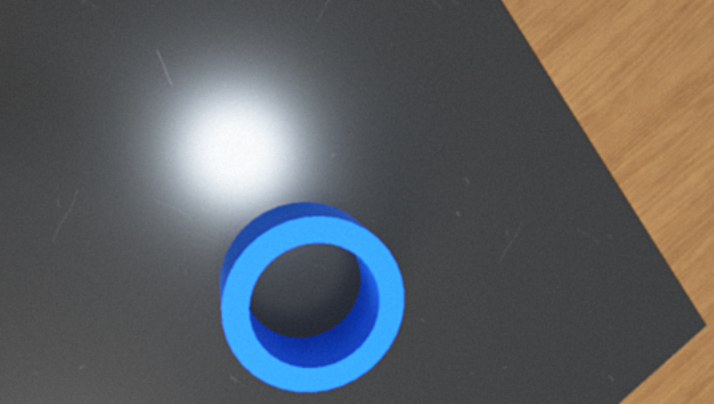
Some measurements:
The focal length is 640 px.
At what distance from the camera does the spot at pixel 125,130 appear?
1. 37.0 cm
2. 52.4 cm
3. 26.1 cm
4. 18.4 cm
1
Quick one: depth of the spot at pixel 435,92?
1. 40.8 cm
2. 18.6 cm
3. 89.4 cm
1
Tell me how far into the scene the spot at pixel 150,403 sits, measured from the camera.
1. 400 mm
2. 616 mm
1
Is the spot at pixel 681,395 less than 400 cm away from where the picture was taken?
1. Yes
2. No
1
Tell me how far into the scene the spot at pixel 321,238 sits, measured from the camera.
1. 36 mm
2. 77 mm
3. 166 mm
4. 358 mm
4
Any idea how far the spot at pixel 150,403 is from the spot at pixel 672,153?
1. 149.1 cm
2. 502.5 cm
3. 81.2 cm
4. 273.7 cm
1
